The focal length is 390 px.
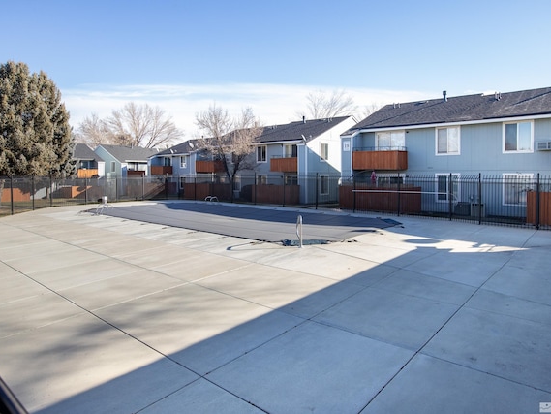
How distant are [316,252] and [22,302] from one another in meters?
6.47

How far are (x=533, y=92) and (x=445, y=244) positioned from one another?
1635cm

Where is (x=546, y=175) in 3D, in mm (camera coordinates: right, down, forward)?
(13341, -1526, 19233)

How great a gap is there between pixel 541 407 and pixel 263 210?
18832mm

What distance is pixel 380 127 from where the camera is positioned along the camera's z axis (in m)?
25.0

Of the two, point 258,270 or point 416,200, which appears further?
point 416,200

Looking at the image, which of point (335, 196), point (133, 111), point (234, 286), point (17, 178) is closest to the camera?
point (234, 286)

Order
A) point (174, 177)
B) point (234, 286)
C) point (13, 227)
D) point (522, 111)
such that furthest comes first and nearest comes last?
1. point (174, 177)
2. point (522, 111)
3. point (13, 227)
4. point (234, 286)

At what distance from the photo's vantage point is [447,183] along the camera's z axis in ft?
73.4

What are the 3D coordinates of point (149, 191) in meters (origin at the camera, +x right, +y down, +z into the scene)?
(-11.15, -1.37, 34.13)

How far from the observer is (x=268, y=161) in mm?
32682

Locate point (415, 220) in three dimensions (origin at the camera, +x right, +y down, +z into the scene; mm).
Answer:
(6256, 603, 17338)

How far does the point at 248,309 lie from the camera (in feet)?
19.7

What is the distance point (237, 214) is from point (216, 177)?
1717 centimetres

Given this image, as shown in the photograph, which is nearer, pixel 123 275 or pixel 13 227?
pixel 123 275

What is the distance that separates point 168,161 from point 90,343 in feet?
132

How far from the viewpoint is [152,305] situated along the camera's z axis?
6.25 m

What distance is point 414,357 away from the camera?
448cm

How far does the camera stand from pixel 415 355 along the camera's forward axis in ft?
14.9

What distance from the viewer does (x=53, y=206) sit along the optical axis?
2620 centimetres

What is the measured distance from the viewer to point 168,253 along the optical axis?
34.0ft

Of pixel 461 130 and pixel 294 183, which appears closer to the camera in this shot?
pixel 461 130

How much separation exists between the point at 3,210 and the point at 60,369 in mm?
25284
